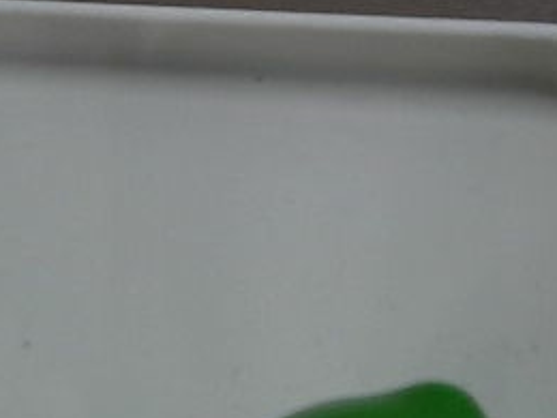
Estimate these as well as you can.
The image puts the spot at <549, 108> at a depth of 177 millimetres.
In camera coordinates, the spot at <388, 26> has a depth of 174 millimetres.
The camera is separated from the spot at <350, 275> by 181 millimetres.
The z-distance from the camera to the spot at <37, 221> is 191 millimetres.
